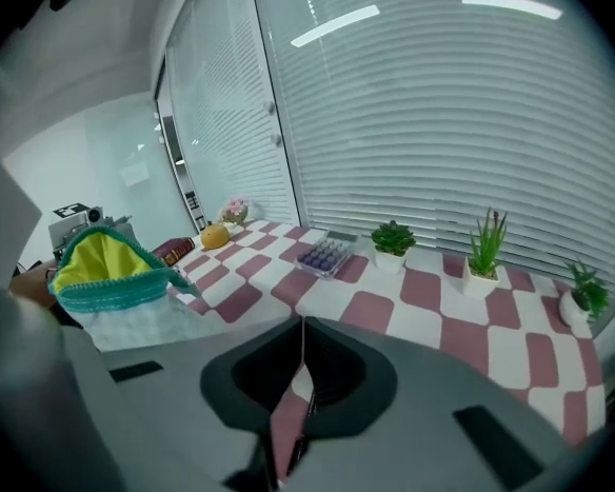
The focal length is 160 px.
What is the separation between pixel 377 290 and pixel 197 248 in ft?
1.970

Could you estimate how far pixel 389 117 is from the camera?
23.8 cm

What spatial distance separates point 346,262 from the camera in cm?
31.8

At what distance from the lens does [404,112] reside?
0.215m

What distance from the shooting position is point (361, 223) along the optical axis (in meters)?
0.417

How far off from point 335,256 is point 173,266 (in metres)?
0.527

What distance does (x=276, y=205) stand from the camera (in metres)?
0.588

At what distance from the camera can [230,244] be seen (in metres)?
0.495

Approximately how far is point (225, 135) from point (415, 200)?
2.423ft

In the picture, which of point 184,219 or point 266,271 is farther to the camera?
point 184,219

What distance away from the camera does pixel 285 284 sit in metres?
0.293

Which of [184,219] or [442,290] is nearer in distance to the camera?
[442,290]

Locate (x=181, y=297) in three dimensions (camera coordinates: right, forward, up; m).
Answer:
(-0.288, 0.301, -0.120)

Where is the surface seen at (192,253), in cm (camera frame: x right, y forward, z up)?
(-41.2, 49.6, -2.8)

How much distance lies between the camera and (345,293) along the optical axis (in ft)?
0.823

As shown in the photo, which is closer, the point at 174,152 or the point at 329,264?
the point at 329,264

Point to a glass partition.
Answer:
(216, 133)

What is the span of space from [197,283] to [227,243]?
0.192m
